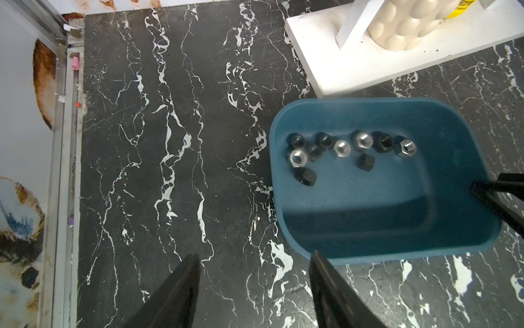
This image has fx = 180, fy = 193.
Please estimate the fingertips' distance from the box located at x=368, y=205. Give it in mm. -> 218 millimetres
